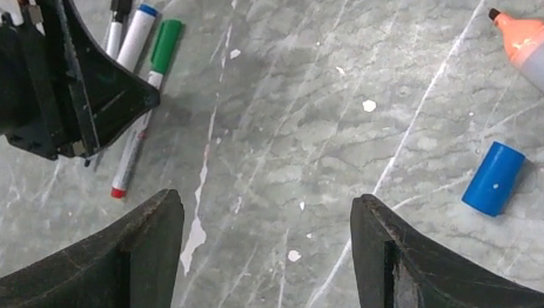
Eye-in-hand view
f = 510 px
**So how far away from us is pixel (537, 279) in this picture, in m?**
0.21 m

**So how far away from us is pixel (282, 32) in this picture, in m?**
0.32 m

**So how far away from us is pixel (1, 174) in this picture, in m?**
0.52 m

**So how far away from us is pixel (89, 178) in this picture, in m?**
0.43 m

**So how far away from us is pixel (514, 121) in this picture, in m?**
0.23 m

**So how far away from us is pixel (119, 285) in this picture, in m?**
0.10 m

